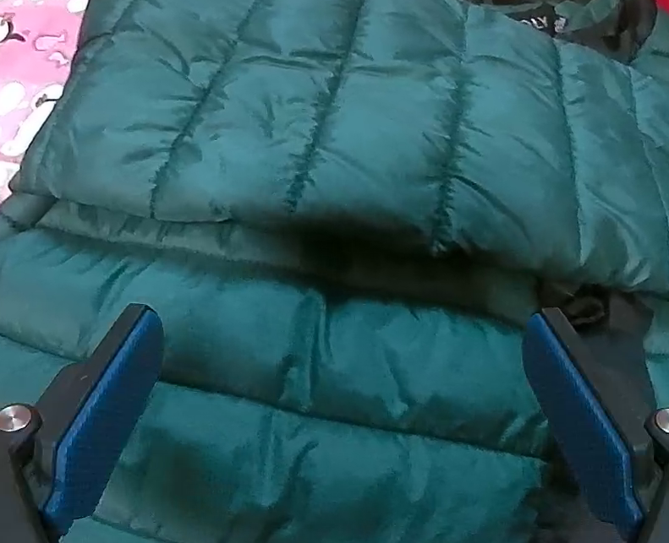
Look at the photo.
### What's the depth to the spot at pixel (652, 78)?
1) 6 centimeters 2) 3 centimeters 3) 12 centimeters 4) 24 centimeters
4)

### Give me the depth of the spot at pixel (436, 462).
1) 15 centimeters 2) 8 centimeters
1)

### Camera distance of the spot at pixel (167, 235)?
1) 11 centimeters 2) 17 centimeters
2)

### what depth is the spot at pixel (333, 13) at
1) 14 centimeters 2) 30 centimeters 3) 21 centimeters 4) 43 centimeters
3)

